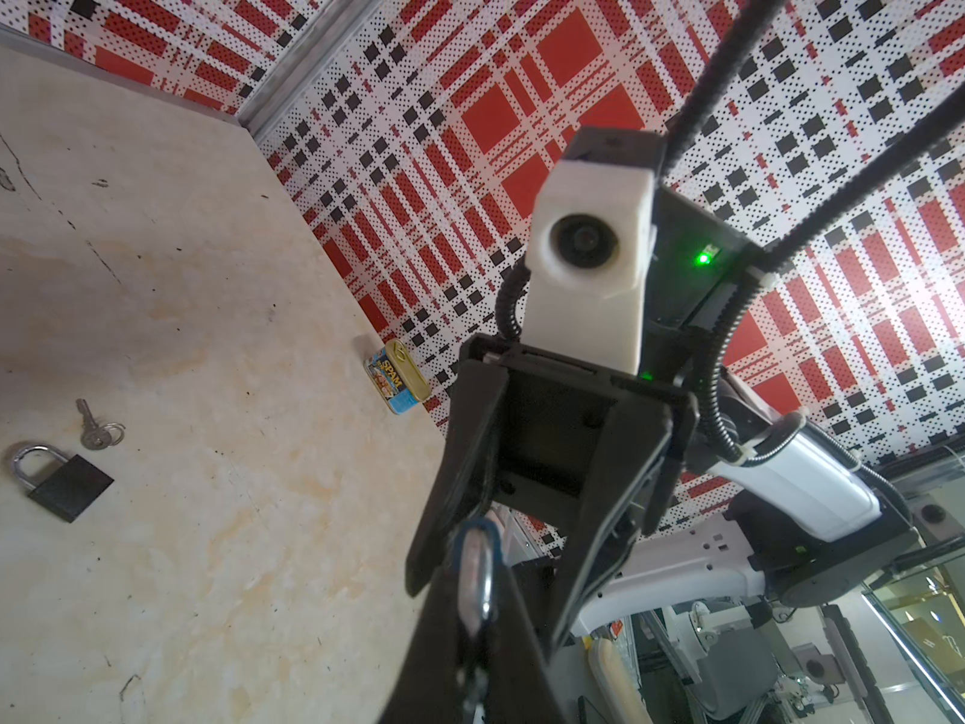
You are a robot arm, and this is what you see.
the key at (94, 438) camera distance = 29.4 cm
the Spam can physical width = 6.6 cm
larger camera distance the black padlock or the Spam can = the Spam can
